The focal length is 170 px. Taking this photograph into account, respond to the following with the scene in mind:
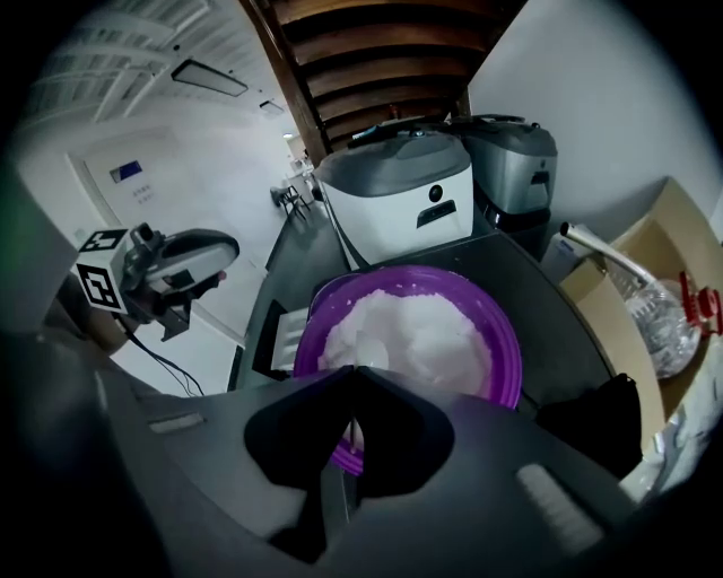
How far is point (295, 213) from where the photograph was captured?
3.393 m

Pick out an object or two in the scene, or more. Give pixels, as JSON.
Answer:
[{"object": "purple tub", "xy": [512, 362]}, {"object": "white scoop", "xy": [369, 355]}]

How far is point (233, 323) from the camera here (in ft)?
4.676

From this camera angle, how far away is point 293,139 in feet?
11.188

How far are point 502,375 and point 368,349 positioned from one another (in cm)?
10.2

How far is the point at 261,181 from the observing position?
251.8 cm

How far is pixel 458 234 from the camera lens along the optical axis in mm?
571

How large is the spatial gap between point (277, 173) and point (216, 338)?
3526 millimetres

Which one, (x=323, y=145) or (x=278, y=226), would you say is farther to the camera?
(x=278, y=226)

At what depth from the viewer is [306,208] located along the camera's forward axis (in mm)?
3447

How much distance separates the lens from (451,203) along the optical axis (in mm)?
476

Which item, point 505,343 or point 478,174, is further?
point 478,174

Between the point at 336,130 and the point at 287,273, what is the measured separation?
1625 millimetres

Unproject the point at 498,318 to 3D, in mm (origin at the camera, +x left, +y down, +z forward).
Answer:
(-105, 27, 106)

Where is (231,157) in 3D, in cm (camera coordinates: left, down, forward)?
(184.0, -181.3, 178.9)

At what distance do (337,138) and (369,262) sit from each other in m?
1.479

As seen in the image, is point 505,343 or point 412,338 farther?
point 412,338

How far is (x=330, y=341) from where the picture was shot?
15.9cm
